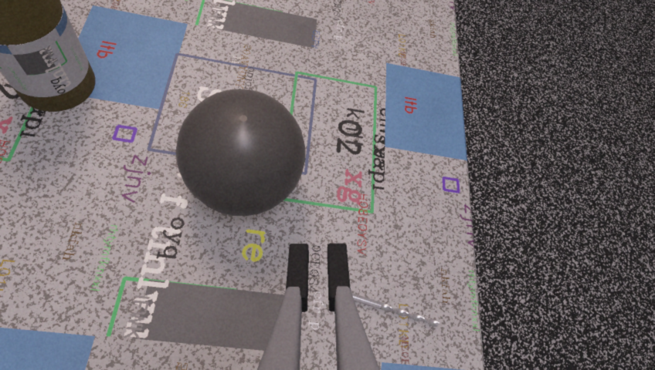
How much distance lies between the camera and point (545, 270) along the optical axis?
1.047 m

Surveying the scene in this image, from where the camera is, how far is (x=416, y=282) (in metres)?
0.255

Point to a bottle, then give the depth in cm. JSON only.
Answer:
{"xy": [43, 55], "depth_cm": 21.9}

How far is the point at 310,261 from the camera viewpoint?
0.248 metres

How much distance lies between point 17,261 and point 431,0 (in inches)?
13.92

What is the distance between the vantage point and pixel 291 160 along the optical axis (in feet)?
0.696

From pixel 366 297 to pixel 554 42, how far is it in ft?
4.889

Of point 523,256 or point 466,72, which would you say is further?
point 466,72

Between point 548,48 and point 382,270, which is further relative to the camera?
point 548,48

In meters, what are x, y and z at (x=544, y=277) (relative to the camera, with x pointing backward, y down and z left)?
(-1.037, 0.230, -0.536)

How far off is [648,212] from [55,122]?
1.424 metres

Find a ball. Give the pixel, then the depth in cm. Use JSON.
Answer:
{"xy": [240, 152], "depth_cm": 19.7}

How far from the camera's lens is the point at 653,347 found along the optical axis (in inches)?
39.96

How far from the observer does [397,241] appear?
26.4cm

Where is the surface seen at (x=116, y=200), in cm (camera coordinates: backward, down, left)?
(-24.1, 0.9, 12.1)

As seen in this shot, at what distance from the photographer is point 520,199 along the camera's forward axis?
3.679ft

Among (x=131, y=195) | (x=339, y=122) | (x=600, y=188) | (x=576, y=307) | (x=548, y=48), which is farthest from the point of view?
(x=548, y=48)

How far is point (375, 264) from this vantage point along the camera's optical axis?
255 mm

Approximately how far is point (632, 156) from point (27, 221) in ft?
4.929
